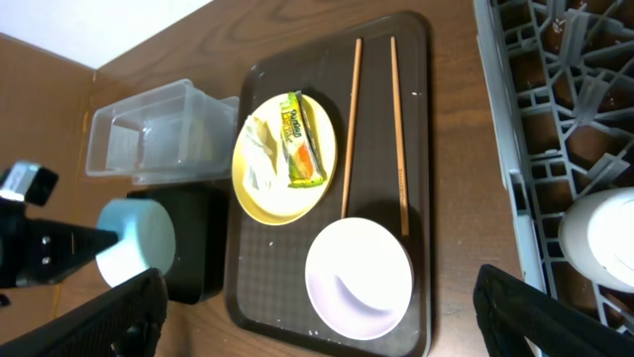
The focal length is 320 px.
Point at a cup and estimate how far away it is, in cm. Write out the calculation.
Position in the image: (599, 238)
Endpoints: (596, 192), (596, 284)
Apparent size = 284 - 192 = 92 px
Physical size ≈ 5.6 cm
Distance = focal length · physical size / apparent size = 320 · 5.6 / 92 = 19.5 cm
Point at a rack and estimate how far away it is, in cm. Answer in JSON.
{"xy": [565, 89], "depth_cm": 27.8}
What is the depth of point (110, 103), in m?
0.849
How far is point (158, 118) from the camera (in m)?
0.648
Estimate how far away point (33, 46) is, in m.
0.835
